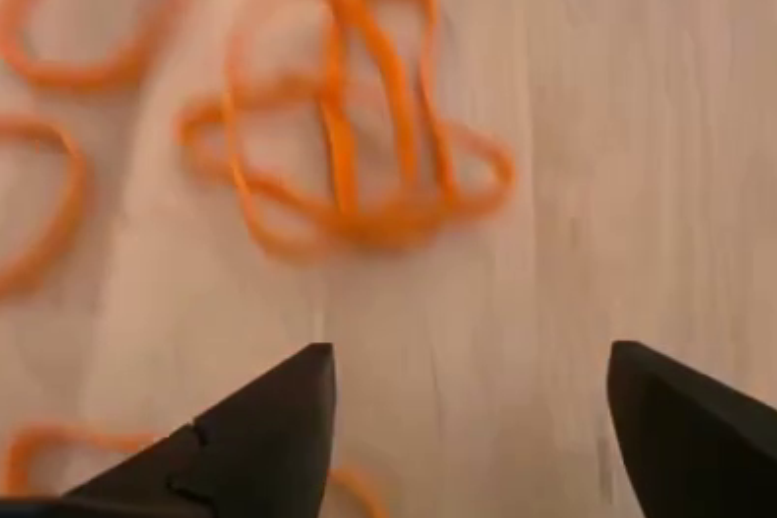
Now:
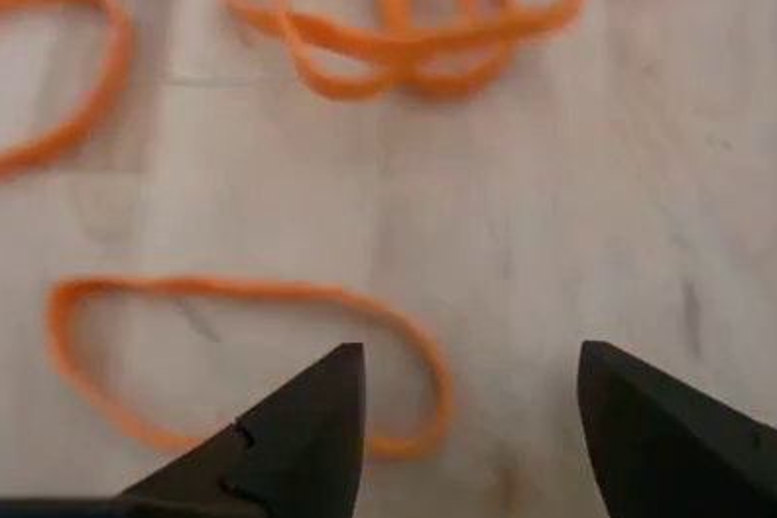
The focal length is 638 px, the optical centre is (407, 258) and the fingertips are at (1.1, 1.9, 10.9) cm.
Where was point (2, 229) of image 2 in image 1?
out of view
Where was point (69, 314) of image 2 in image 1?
[27, 468]
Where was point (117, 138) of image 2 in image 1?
[68, 284]
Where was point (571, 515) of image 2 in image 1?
out of view
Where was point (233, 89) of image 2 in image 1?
[186, 236]
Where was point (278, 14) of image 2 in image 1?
[234, 170]
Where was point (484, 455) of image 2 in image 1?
out of view
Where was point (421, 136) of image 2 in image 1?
[364, 289]
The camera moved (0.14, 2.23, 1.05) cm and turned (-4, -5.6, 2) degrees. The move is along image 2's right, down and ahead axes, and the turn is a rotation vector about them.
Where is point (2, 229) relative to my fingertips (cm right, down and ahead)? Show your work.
Same point in image 1: out of view, so can't triangulate
Depth: about 12.7 cm
Right of the camera = (x - centre x) * depth / focal length = (2 - 407) * 12.7 / 638 = -8.1 cm
Down from the camera = (y - centre y) * depth / focal length = (229 - 258) * 12.7 / 638 = -0.6 cm
Offset = (right, down, depth) - fingertips = (-8.1, -0.6, 12.7) - (1.1, 1.9, 10.9) = (-9.2, -2.5, 1.8) cm
Between the fingers? no
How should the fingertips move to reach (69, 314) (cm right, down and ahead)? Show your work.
Same point in image 1: (27, 468)
Lens distortion: small
Corrected for the turn = (27, 468) rotated by (4, 5.6, -2) degrees = (120, 422)
Shift in y = 422 - 314 = 108 px
Pixels from centre = 422 - 258 = 164 px
Depth = (focal length * move down - pixels from centre * move ahead) / shift = (638 * 2.23 - 164 * 1.05) / 108 = (1422.74 - 172.2) / 108 = 1250.54 / 108 = 11.6 cm
Right of the camera = (x - centre x) * depth / focal length = (69 - 407) * 11.6 / 638 = -6.1 cm
Down from the camera = (y - centre y) * depth / focal length = (314 - 258) * 11.6 / 638 = 1.0 cm
Offset = (right, down, depth) - fingertips = (-6.1, 1.0, 11.6) - (1.1, 1.9, 10.9) = (-7.2, -0.9, 0.7) cm
Between the fingers? no
